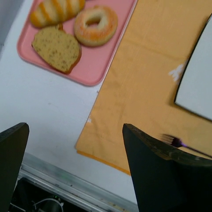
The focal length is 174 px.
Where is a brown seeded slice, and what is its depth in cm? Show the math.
Position in the image: (56, 53)
Edge pixels: (40, 29), (75, 64)
Span in the image = √((75 - 40)² + (64 - 29)²) = 49 px
Actual span ≈ 11.2 cm
Depth = focal length × actual span / span in the image = 174 × 11.2 / 49 = 39.8 cm
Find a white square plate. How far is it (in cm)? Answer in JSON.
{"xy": [203, 83], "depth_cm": 38.1}
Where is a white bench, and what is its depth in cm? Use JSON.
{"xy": [40, 110], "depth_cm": 42.1}
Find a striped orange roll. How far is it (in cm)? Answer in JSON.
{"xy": [56, 9], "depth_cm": 37.4}
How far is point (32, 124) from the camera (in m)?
0.423
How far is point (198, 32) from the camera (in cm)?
38.7
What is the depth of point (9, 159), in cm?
11.3
